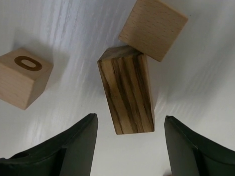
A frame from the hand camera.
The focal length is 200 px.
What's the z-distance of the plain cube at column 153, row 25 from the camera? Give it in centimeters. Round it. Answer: 11cm
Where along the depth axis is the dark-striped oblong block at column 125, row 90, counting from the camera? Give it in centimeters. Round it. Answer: 13cm
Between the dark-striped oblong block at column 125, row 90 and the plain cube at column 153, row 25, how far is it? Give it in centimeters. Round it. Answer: 4cm
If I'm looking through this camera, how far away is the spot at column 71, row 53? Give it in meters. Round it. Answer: 0.15m
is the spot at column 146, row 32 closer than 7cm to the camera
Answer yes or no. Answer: no
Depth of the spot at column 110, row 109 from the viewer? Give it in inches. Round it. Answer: 5in
